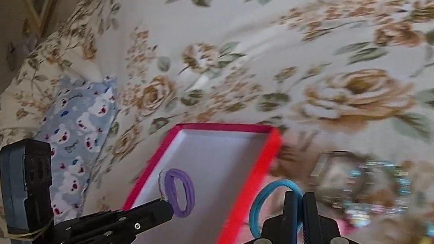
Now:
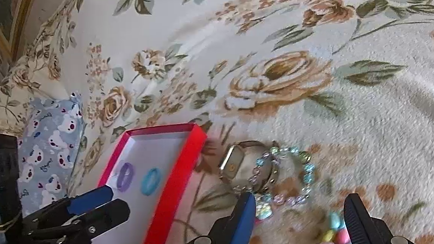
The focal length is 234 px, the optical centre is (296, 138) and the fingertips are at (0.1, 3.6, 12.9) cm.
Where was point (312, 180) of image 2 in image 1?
[407, 193]
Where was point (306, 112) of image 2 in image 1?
[394, 130]
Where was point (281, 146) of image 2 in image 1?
[374, 159]
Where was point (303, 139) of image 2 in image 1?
[395, 154]
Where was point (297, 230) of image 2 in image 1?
[394, 238]
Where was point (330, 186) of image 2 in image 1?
[422, 198]
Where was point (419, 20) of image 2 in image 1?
out of view
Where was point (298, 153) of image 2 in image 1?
[393, 167]
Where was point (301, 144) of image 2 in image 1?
[394, 158]
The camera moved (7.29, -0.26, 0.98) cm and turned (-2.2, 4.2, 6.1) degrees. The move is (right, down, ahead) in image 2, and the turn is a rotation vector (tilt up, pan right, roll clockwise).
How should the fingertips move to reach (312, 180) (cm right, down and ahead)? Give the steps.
Same point in image 1: (407, 193)
Lens distortion: too large to triangulate
Depth by eye ≈ 17.8 cm
Right of the camera = (x - centre x) * depth / focal length = (312 - 296) * 17.8 / 234 = 1.2 cm
Down from the camera = (y - centre y) * depth / focal length = (180 - 138) * 17.8 / 234 = 3.2 cm
Offset = (right, down, depth) - fingertips = (1.2, 3.2, 17.8) - (0.1, 3.6, 12.9) = (1.1, -0.4, 4.9) cm
Between the fingers? no
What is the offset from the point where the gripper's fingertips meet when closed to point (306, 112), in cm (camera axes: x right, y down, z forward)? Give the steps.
Same point in image 1: (394, 130)
Lens distortion: too large to triangulate
Depth by eye ≈ 22.0 cm
Right of the camera = (x - centre x) * depth / focal length = (306 - 296) * 22.0 / 234 = 0.9 cm
Down from the camera = (y - centre y) * depth / focal length = (112 - 138) * 22.0 / 234 = -2.4 cm
Offset = (right, down, depth) - fingertips = (0.9, -2.4, 22.0) - (0.1, 3.6, 12.9) = (0.8, -6.0, 9.1) cm
Between the fingers? no
